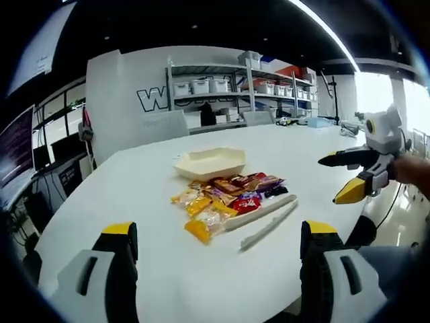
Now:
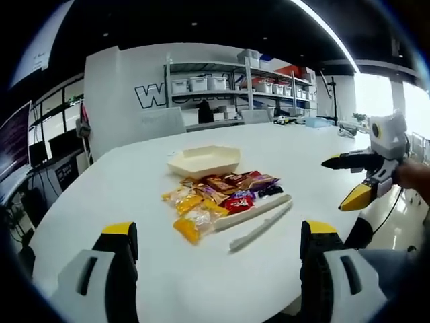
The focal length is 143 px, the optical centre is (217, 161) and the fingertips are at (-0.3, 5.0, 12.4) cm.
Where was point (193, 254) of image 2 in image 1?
[201, 254]
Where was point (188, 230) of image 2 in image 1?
[199, 231]
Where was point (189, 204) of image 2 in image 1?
[198, 206]
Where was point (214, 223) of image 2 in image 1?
[224, 224]
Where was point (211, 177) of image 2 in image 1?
[219, 180]
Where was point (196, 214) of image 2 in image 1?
[207, 215]
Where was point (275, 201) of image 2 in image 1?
[281, 201]
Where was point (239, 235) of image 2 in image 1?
[248, 234]
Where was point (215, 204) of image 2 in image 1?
[224, 205]
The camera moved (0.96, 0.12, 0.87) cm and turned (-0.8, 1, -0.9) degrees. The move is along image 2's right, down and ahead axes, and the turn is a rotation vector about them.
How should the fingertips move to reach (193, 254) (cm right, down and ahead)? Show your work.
Same point in image 1: (201, 254)
Lens distortion: too large to triangulate
Estimated depth ≈ 14.7 cm
Right of the camera ≈ -3.1 cm
Down from the camera ≈ 11.4 cm
From the fingertips = (right, down, depth) − fingertips = (-3.1, 11.4, 14.7) − (-0.3, 5.0, 12.4) = (-2.8, 6.4, 2.3) cm
Is that point where the fingertips would close? no
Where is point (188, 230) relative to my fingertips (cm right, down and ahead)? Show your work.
Same point in image 1: (199, 231)
Lens distortion: small
With the camera's turn undone = (199, 231) rotated by (0.8, -1, 0.9) degrees = (196, 228)
Disparity in x = 196 − 188 = 8 px, too small to triangulate
Estimated depth ≈ 17.4 cm
Right of the camera ≈ -4.0 cm
Down from the camera ≈ 9.3 cm
From the fingertips = (right, down, depth) − fingertips = (-4.0, 9.3, 17.4) − (-0.3, 5.0, 12.4) = (-3.7, 4.3, 5.0) cm
Is that point where the fingertips would close? no
